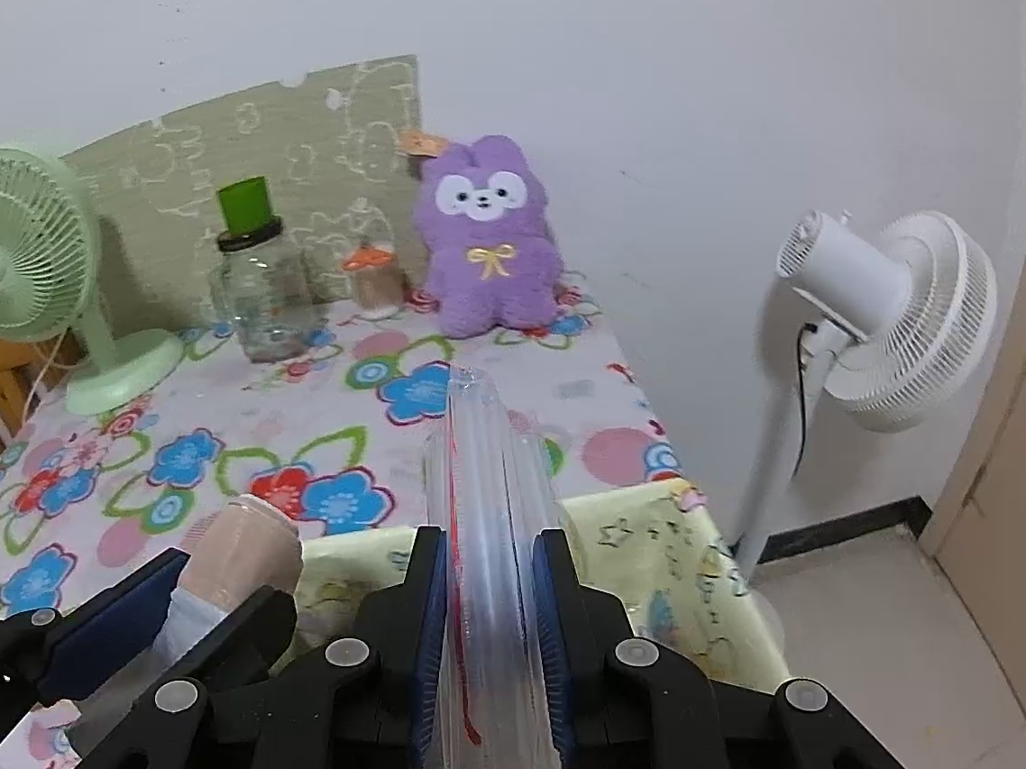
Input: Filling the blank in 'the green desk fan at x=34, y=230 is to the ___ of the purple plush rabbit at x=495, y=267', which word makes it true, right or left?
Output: left
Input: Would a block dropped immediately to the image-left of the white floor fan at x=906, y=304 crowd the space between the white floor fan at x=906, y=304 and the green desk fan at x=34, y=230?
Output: yes
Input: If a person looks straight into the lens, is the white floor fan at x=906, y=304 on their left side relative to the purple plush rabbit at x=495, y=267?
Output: yes
